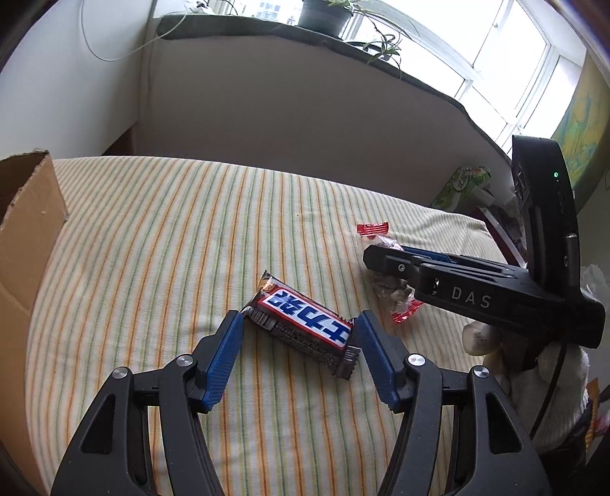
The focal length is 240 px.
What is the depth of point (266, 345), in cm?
12.9
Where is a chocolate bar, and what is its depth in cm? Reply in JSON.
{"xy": [293, 317], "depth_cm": 12.4}
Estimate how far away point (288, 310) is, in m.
0.13
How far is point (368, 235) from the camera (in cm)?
19.1
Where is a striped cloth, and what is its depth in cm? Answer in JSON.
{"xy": [164, 245], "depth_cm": 14.6}
